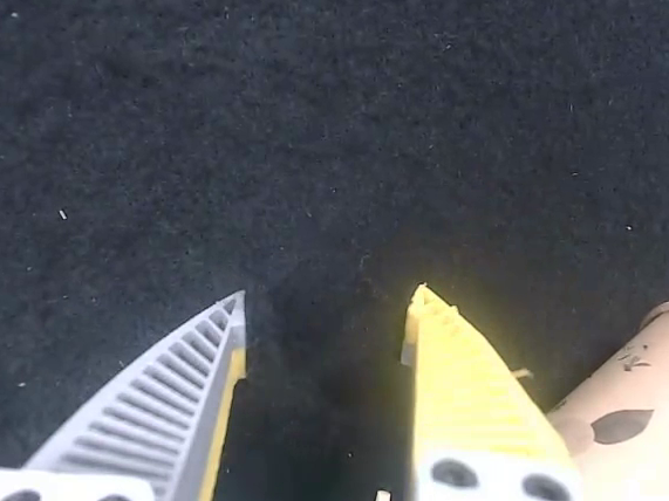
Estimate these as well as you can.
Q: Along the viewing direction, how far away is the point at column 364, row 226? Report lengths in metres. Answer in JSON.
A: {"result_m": 0.161}
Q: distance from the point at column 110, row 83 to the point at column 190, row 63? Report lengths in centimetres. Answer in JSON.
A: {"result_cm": 2.2}
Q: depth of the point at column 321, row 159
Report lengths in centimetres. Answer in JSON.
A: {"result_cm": 15.8}
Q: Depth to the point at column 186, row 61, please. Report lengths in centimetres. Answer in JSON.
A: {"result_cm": 14.7}
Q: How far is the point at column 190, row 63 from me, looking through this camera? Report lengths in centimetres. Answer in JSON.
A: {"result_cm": 14.8}
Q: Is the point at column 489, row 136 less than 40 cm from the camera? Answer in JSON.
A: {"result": true}
